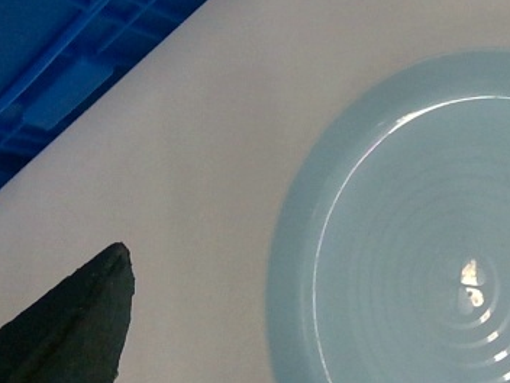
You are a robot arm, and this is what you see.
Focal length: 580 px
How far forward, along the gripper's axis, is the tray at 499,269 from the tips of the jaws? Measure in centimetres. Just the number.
9.4
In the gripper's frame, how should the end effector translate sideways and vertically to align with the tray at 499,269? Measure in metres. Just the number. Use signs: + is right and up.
+0.059, -0.087
